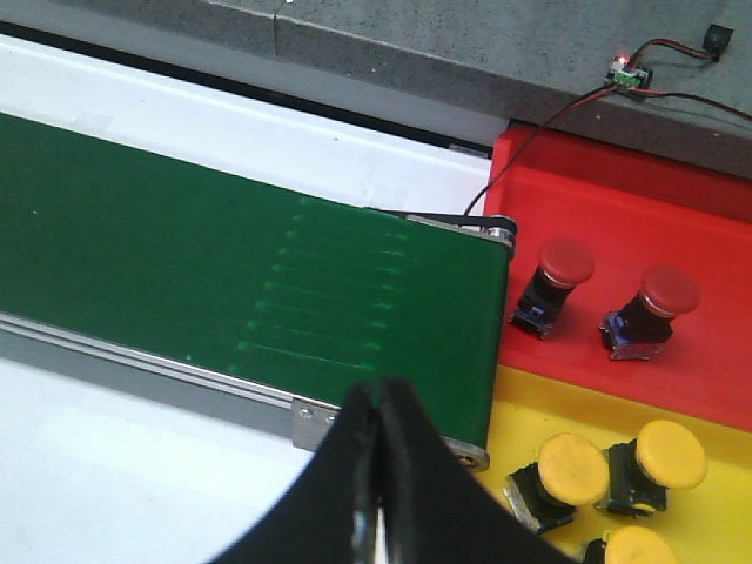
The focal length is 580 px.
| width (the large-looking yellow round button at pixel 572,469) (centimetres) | 3.7 |
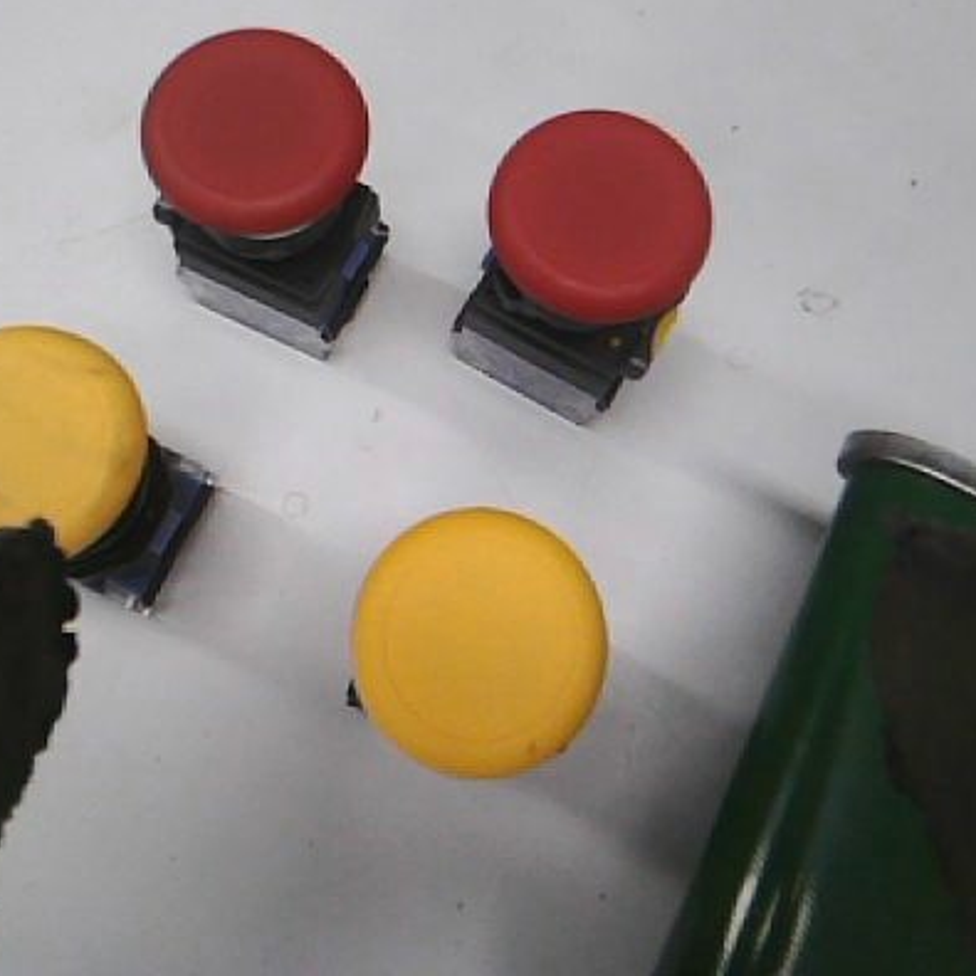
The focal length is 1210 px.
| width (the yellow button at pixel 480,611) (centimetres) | 3.7 |
